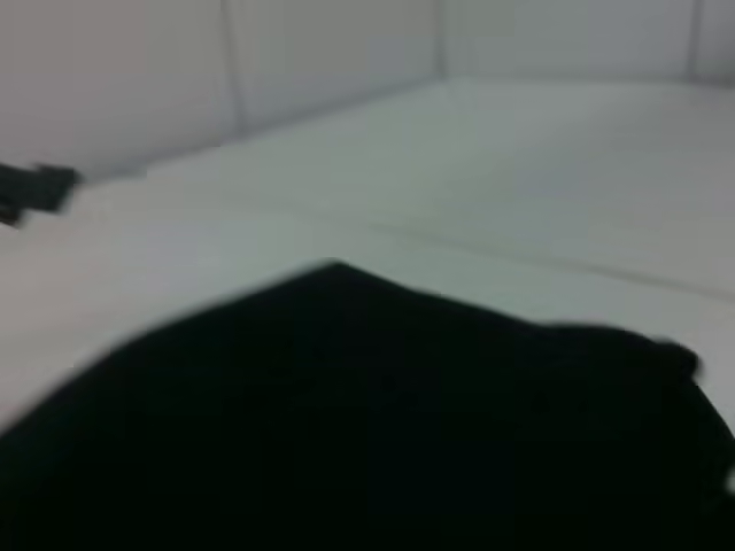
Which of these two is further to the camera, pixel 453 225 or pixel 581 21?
pixel 581 21

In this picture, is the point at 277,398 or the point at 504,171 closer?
the point at 277,398

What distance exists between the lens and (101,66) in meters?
0.790

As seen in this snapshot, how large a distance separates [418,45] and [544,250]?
692mm

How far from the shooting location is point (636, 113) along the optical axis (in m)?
0.898

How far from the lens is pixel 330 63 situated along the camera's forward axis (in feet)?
3.266

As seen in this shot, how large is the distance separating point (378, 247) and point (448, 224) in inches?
2.75

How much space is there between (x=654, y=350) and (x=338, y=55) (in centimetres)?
77.1

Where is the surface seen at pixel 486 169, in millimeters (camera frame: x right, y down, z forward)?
(117, -113, 731)

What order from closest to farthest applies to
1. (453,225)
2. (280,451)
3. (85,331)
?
(280,451)
(85,331)
(453,225)

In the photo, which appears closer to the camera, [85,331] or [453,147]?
[85,331]

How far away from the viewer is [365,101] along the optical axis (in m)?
1.056

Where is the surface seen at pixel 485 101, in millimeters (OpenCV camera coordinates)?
(172, -274, 1090)

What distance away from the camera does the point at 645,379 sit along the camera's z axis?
32.0cm

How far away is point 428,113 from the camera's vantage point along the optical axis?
1070 mm

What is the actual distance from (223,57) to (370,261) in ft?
1.614

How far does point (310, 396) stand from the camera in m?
0.337

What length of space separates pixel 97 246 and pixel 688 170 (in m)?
0.541

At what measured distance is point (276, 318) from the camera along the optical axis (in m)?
0.425

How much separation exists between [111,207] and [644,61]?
2.335ft

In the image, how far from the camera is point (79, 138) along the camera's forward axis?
79.5 cm

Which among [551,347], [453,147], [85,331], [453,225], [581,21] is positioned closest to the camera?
[551,347]

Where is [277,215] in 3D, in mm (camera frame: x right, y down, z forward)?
(-92, -59, 660)
